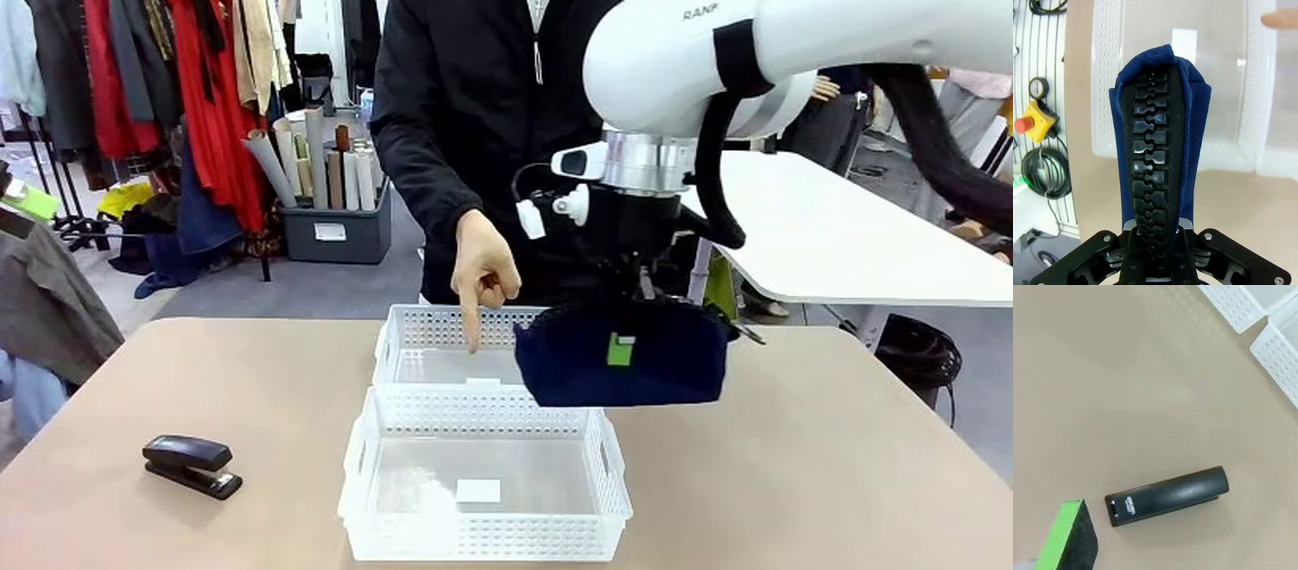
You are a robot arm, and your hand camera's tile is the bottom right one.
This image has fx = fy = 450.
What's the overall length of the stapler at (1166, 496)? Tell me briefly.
Along its longest axis, the stapler at (1166, 496) measures 11.9 centimetres.
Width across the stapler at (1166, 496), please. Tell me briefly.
The stapler at (1166, 496) measures 3.1 centimetres across.
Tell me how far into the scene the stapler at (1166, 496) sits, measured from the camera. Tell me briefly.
From the lens, the stapler at (1166, 496) is about 41.6 centimetres away.
